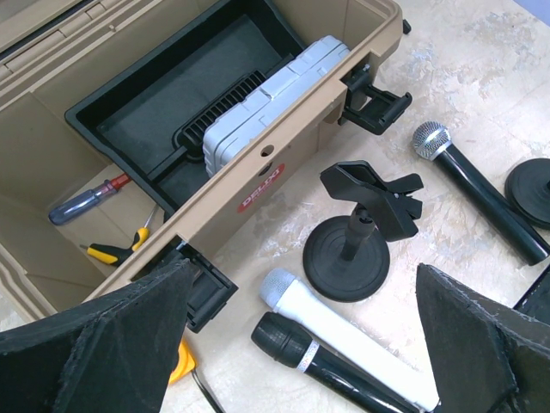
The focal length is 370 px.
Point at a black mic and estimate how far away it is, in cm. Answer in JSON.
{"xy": [433, 146], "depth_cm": 49.0}
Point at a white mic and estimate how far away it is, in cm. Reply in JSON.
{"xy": [287, 296], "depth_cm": 41.2}
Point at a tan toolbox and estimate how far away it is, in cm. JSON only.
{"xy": [46, 58], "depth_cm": 35.2}
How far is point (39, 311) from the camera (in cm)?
27.2
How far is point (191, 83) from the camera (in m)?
0.469
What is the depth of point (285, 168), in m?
0.445
